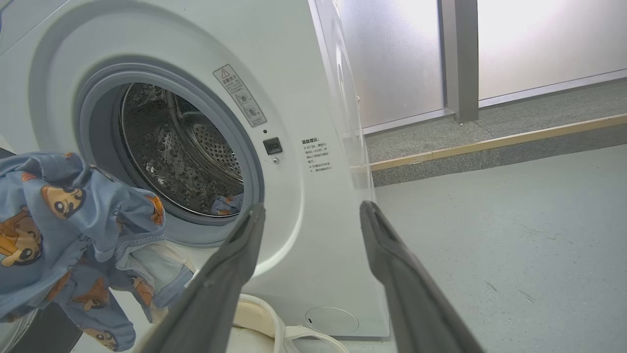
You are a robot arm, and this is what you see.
the raised grey step at (490, 147) depth from viewpoint: 0.913 metres
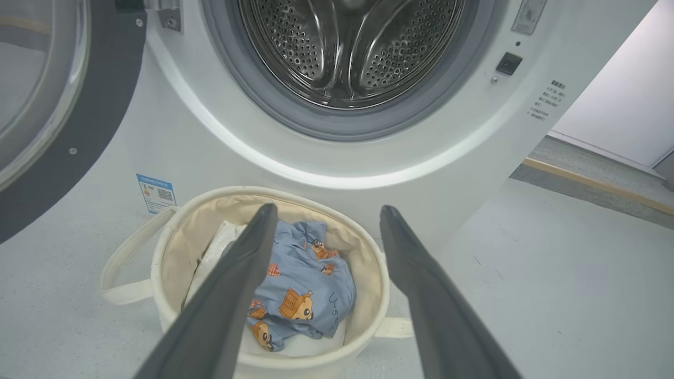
the clothes at (307, 286) depth from viewpoint: 0.354 metres
